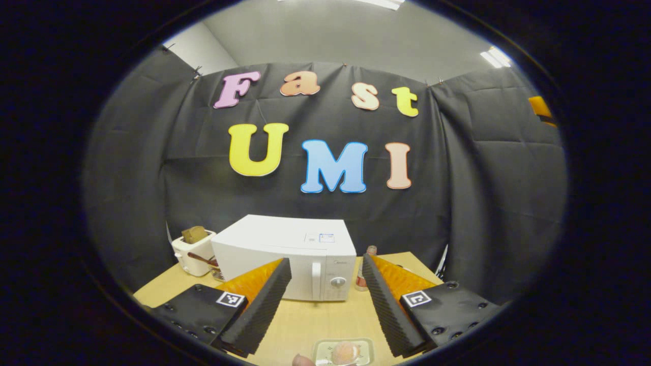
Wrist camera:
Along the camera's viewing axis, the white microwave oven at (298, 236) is forty-nine centimetres out.
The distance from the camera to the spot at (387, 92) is eighty-six centimetres.
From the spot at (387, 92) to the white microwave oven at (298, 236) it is one hundred nine centimetres.
